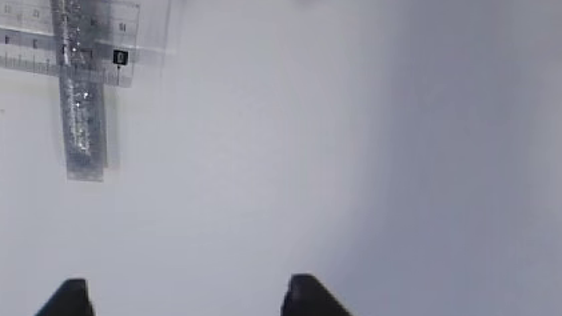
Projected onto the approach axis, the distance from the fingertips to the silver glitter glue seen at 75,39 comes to 5 in.
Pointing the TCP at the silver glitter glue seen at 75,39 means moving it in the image up.
